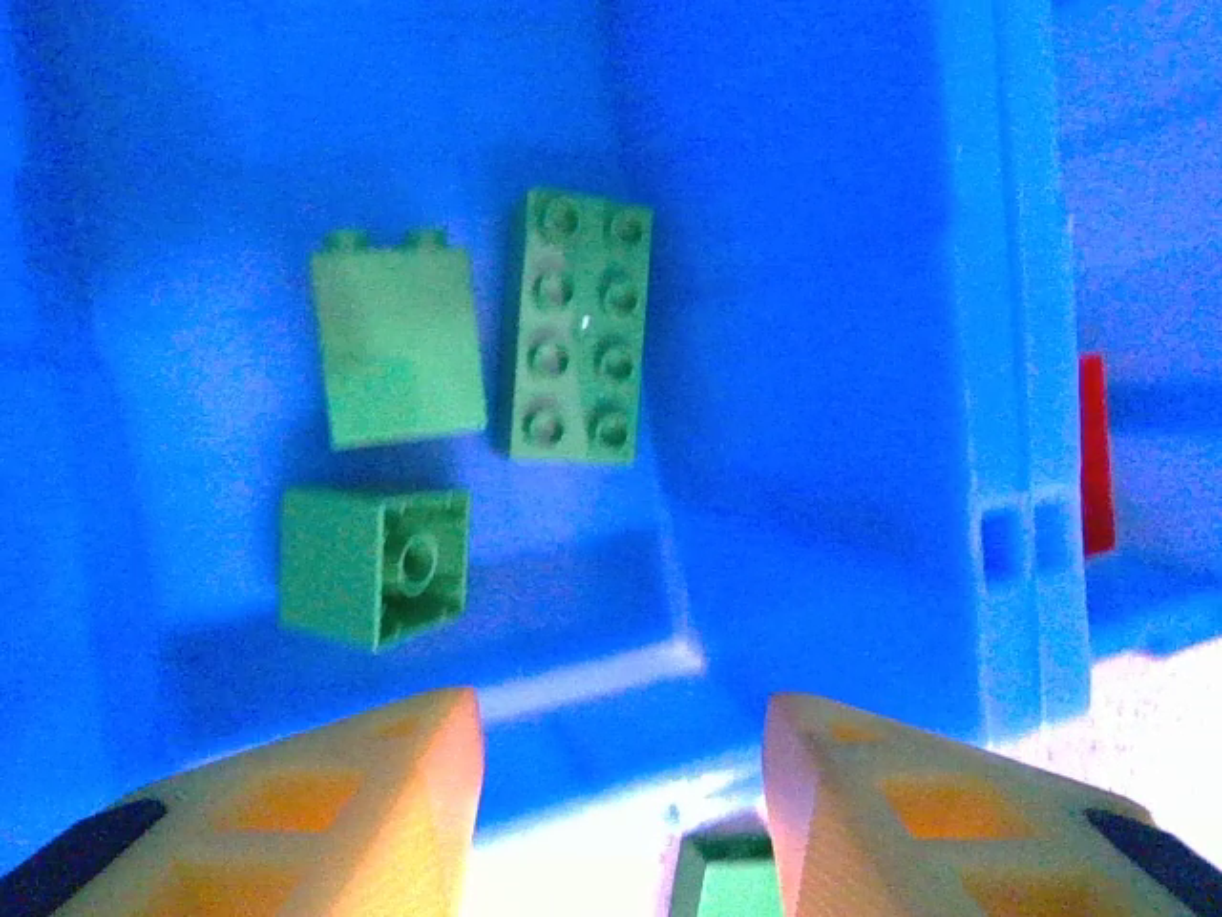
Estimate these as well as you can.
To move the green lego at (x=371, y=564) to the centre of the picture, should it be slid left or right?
Right.
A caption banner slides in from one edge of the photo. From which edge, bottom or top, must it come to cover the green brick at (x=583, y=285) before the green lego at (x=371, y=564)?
Top.
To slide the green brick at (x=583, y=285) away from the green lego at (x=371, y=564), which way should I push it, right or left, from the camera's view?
Right.
